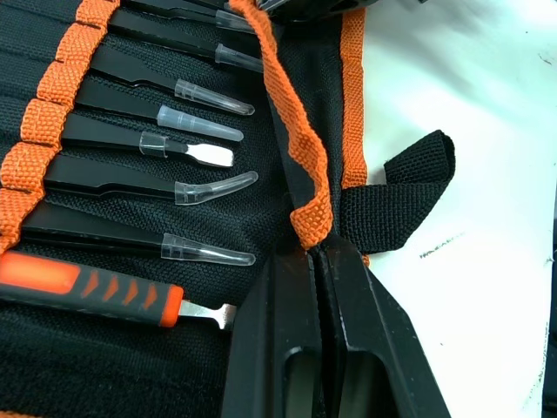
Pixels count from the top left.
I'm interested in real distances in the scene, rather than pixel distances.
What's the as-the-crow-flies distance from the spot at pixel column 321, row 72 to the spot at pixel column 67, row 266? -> Approximately 10.4 cm.
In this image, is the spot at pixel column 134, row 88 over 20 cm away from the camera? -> No.
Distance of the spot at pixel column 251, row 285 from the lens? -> Approximately 9.0 cm.
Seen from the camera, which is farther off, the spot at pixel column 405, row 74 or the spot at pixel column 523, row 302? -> The spot at pixel column 405, row 74.
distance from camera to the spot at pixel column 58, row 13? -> Approximately 11.4 cm.
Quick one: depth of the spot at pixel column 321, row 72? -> Approximately 12.7 cm.
